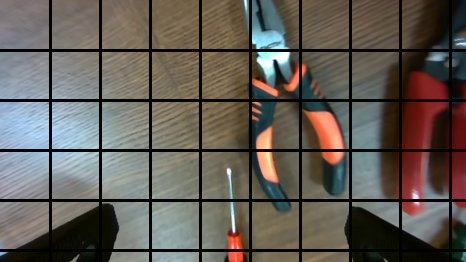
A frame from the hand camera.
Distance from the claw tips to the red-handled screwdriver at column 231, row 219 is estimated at 8.5 cm.
